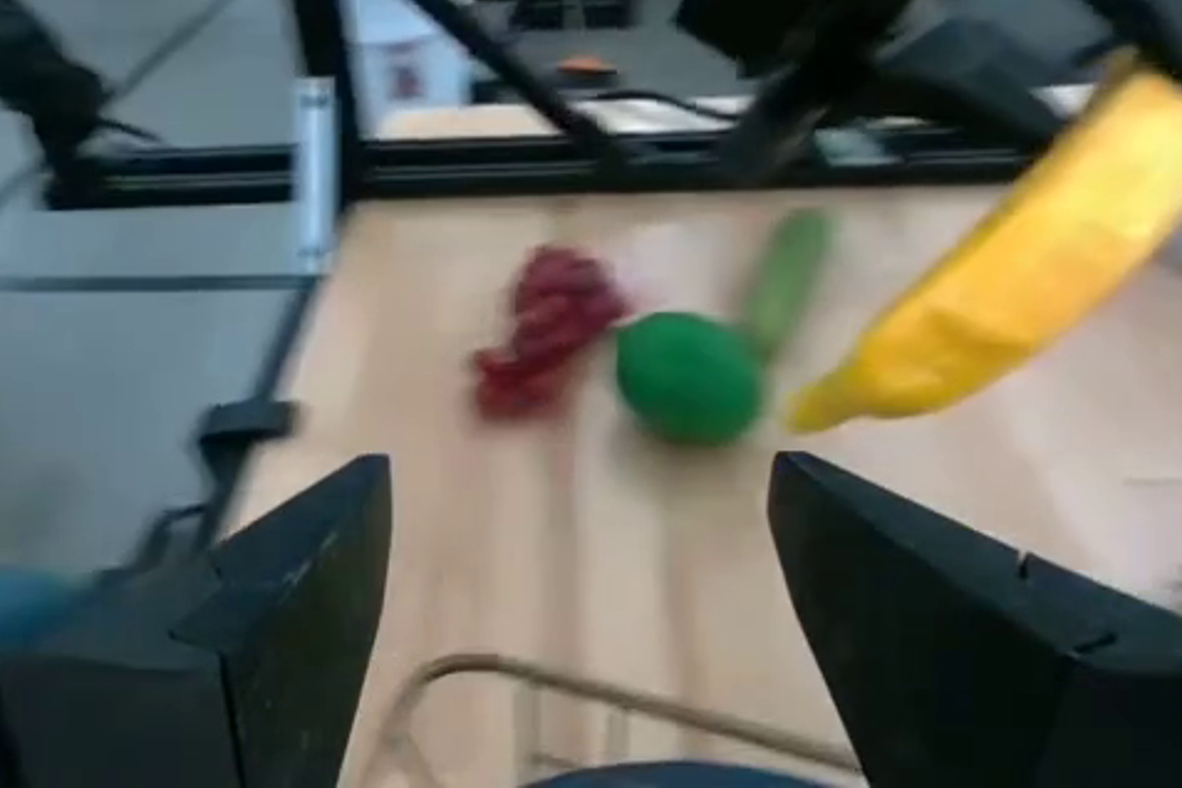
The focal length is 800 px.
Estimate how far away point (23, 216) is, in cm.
242.1
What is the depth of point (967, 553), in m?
0.073
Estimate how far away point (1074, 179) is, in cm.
19.8
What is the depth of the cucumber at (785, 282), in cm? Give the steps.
Actual size ≈ 3.9 cm
Edge pixels: (753, 270), (811, 293)
Apparent size = √((811 − 753)² + (293 − 270)²) = 62 px
Distance = focal length × actual size / apparent size = 800 × 3.9 / 62 = 50.3 cm
